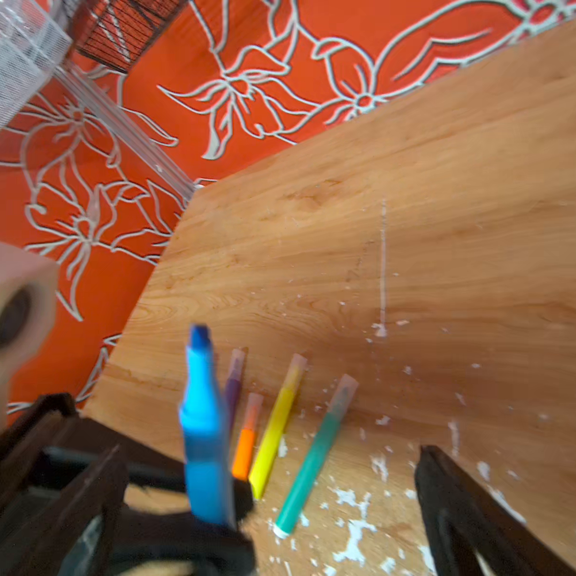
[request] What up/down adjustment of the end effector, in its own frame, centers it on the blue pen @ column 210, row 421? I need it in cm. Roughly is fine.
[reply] Down: 3 centimetres
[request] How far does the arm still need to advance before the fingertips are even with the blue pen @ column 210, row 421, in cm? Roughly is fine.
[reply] 4 centimetres
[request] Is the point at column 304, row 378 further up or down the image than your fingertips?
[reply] Up
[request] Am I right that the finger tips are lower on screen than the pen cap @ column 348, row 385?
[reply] Yes
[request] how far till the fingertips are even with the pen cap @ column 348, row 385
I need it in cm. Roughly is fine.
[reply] 16 centimetres
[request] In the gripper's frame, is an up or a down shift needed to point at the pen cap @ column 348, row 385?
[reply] Down
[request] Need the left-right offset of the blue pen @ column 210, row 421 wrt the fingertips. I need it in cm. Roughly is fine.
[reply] Left: 3 centimetres
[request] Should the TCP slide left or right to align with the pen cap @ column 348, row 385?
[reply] Right
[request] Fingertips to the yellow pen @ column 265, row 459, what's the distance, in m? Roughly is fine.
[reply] 0.24 metres
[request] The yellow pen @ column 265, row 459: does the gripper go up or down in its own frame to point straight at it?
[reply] Down
